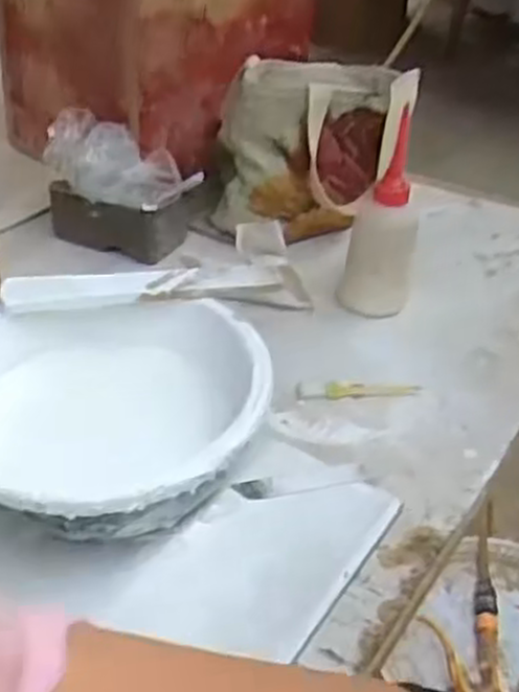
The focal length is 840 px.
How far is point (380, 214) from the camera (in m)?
0.689
